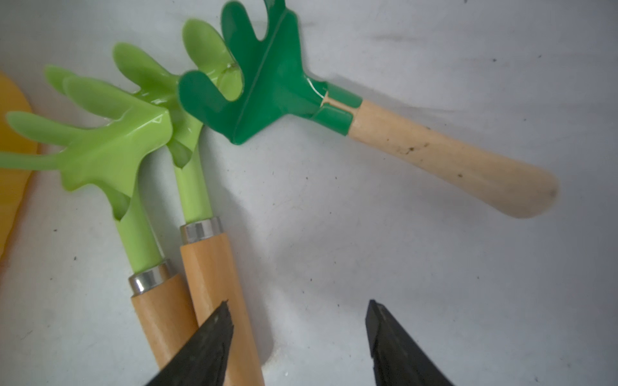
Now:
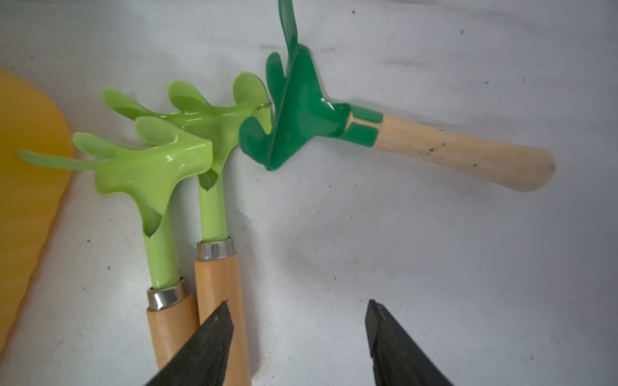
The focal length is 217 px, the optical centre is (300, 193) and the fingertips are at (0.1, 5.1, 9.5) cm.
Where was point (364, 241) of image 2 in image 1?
[344, 240]
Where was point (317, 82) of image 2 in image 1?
[299, 55]
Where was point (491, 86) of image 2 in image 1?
[497, 64]
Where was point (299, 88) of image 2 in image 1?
[279, 59]
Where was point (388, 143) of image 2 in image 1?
[363, 133]
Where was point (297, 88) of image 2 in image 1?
[277, 59]
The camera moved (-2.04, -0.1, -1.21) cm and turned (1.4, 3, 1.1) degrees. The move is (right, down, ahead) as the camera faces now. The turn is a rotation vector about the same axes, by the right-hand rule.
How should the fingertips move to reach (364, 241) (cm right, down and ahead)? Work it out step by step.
Match in image 1: (344, 240)
Lens distortion: small
With the camera's turn undone = (344, 240) rotated by (-1.4, -3, -1.1) degrees = (333, 244)
Parallax in x = 333 - 364 = -31 px
Pixels from centre = 333 - 300 = 33 px
Depth = (focal length * move right - pixels from centre * move ahead) / parallax = (217 * (-2.04) - 33 * (-1.21)) / (-31) = (-442.68 - (-39.93)) / (-31) = -402.75 / (-31) = 13.0 cm
Right of the camera ~ 3.8 cm
Down from the camera ~ 2.7 cm
From the fingertips = (right, down, depth) - fingertips = (3.8, 2.7, 13.0) - (0.1, 5.1, 9.5) = (3.7, -2.4, 3.5) cm
Is that point where the fingertips would close? no
